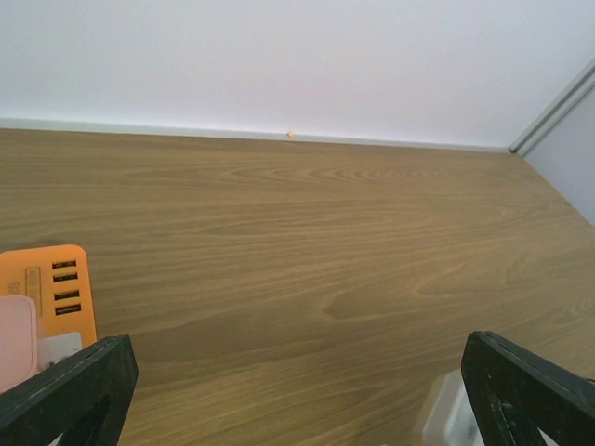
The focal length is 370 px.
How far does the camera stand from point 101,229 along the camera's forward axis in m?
0.28

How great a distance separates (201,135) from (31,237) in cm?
20.7

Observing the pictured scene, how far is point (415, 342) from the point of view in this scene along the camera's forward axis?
1.040 ft

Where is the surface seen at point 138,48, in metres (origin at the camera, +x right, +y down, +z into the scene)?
(-0.143, -0.162, 0.329)

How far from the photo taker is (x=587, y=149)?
650 mm

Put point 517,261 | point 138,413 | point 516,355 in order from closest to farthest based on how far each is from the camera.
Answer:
point 516,355 < point 138,413 < point 517,261

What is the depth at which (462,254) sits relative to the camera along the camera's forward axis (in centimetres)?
42.5

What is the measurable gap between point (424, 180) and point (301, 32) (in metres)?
0.26

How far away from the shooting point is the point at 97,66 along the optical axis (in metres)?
0.33

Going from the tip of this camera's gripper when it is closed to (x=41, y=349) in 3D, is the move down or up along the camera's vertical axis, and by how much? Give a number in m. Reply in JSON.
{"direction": "down", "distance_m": 0.019}

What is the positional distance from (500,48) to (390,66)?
7.08 inches

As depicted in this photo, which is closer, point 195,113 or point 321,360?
point 321,360

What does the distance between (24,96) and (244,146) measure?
8.21 inches

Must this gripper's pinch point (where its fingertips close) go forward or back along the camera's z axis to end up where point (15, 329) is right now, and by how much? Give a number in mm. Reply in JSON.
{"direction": "forward", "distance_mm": 59}

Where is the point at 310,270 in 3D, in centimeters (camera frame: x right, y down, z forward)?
(1.2, 4.0, 32.8)

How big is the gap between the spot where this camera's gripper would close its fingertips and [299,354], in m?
0.19

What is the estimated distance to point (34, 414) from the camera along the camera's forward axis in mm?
66

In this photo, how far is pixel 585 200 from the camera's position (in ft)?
2.14

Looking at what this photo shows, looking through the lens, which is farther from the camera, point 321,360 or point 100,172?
point 100,172

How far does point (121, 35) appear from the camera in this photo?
1.033 ft

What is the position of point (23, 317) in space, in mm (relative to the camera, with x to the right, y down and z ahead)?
(-119, 40, 158)

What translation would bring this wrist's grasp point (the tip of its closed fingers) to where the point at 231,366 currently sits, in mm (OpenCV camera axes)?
(-45, 61, 153)

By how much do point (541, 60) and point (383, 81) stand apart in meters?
0.29

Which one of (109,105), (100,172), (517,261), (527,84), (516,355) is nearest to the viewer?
(516,355)

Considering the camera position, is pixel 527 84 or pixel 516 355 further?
pixel 527 84

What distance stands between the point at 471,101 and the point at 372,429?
524mm

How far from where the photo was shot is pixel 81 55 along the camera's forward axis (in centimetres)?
31.7
